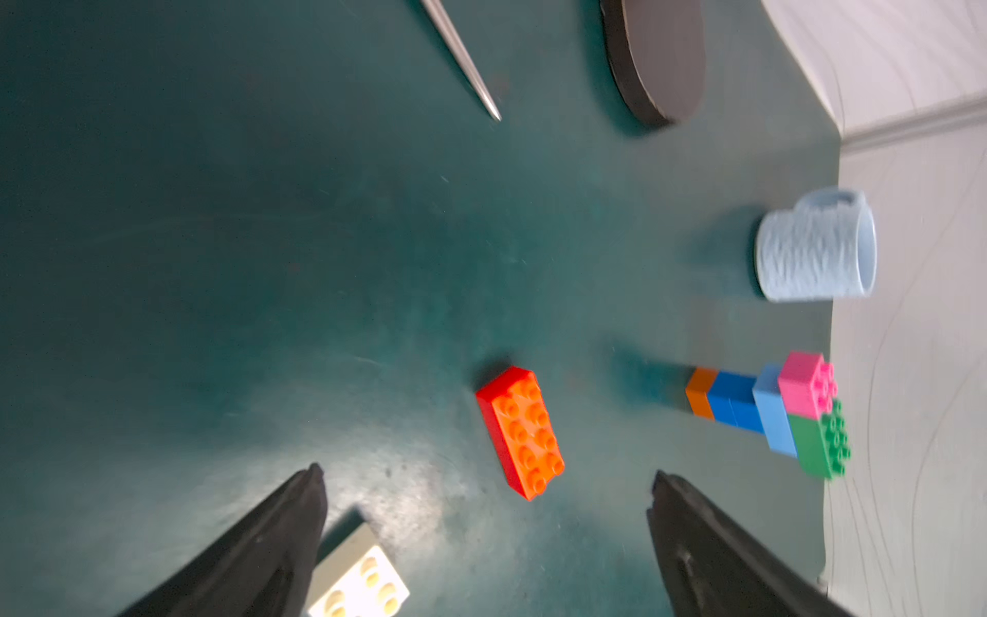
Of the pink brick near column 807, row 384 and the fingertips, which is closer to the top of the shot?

the pink brick near column 807, row 384

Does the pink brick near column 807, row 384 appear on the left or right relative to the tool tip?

right

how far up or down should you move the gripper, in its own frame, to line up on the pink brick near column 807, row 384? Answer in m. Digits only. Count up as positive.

-0.071

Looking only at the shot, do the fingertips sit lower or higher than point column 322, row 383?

lower

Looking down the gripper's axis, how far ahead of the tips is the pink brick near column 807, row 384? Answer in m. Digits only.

0.129

